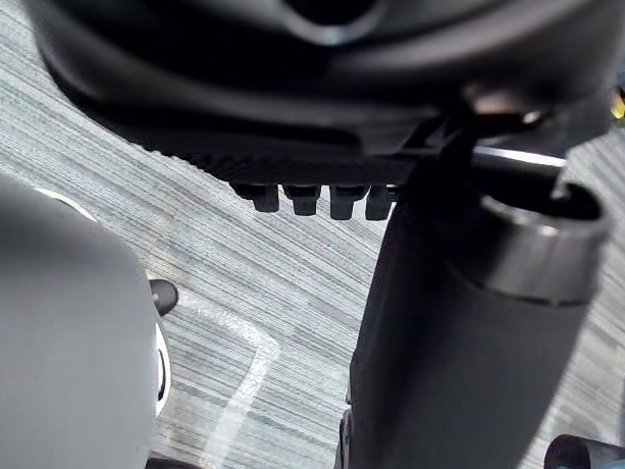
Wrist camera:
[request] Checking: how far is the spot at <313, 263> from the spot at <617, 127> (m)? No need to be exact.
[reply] 1.28 m
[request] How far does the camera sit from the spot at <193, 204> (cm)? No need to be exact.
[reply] 57 cm
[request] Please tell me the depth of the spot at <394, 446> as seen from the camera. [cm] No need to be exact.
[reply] 5 cm
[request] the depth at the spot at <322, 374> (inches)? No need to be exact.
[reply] 24 in
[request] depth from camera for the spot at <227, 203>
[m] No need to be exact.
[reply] 0.59 m
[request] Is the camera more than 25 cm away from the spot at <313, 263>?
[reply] yep
